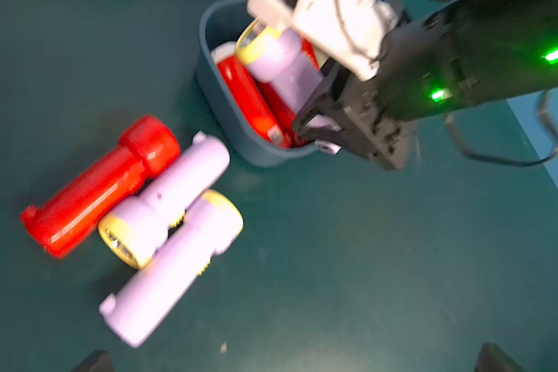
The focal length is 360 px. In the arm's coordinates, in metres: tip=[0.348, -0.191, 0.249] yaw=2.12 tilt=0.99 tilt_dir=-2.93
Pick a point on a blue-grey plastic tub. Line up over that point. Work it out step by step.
Blue-grey plastic tub: at (215, 94)
Going straight down, the gripper lands at: (164, 326)
Offset right in the image ≈ 0.015 m
Offset up in the image ≈ 0.189 m
Image right, in the arm's axes = (cos(yaw), sin(yaw)) = (cos(2.12), sin(2.12)) = (-0.522, 0.853)
Image up, in the arm's axes = (-sin(yaw), cos(yaw)) = (-0.853, -0.522)
Move = offset right × image right + offset up × image up = 0.015 × (-0.522, 0.853) + 0.189 × (-0.853, -0.522) = (-0.169, -0.086) m
Target = tip + move = (0.348, -0.191) + (-0.169, -0.086) = (0.179, -0.277) m
Distance to move = √((-0.169)² + (-0.086)²) = 0.190 m
Lined up to begin with (within 0.02 m)? 0.190 ≥ 0.02, so no
